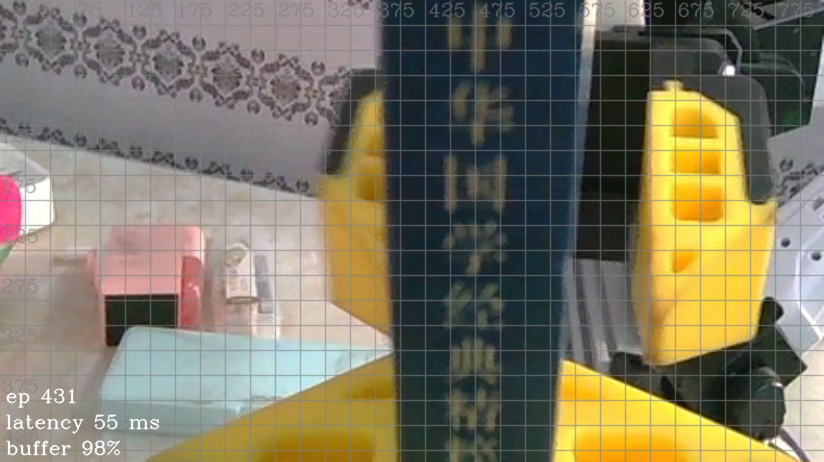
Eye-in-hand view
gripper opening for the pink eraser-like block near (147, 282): 7 cm
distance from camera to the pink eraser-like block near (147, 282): 48 cm
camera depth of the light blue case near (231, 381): 46 cm
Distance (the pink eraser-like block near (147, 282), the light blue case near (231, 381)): 9 cm
